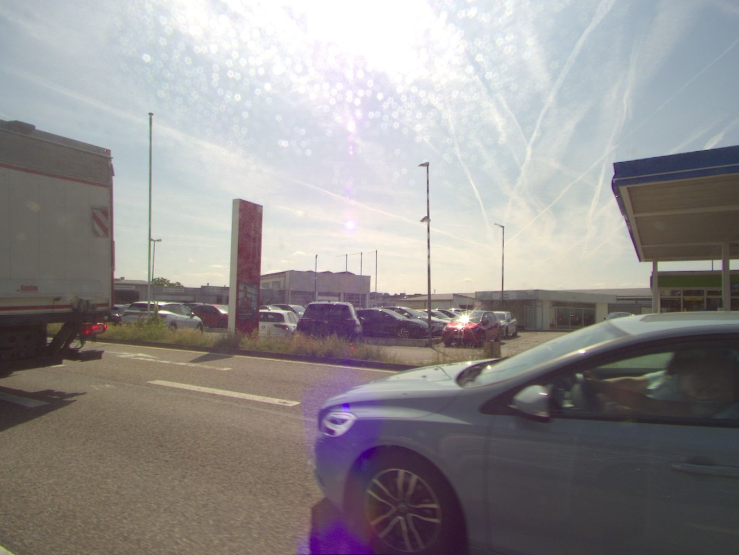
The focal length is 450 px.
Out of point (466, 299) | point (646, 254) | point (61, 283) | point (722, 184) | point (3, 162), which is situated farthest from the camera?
point (466, 299)

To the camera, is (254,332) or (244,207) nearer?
(254,332)

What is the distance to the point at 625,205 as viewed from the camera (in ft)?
51.9

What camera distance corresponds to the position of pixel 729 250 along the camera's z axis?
75.4 feet

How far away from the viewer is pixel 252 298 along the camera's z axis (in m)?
13.9

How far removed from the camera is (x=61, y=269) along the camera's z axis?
6.27 meters

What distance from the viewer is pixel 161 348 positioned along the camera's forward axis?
40.0 feet

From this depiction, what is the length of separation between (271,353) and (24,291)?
564 cm

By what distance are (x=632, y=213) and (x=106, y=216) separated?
55.9 feet

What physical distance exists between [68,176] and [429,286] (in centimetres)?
1647

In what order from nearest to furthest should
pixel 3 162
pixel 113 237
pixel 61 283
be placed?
pixel 3 162 < pixel 61 283 < pixel 113 237

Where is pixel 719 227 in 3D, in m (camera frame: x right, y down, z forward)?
(14.35, -1.97, 19.62)

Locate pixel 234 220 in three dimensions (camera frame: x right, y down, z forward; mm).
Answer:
(-4107, -1648, 13571)

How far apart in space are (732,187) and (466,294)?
37.0m

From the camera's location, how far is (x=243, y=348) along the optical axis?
11392 mm

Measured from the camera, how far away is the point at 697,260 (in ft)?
98.5

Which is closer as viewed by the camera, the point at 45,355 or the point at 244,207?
the point at 45,355

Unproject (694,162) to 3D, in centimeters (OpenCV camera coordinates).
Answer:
(865, -294, 1273)

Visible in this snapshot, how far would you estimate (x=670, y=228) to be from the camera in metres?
20.1

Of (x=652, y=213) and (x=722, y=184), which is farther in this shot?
(x=652, y=213)

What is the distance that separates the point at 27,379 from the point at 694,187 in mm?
17039

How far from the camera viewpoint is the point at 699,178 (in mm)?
12690

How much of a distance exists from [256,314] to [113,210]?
7.45 m
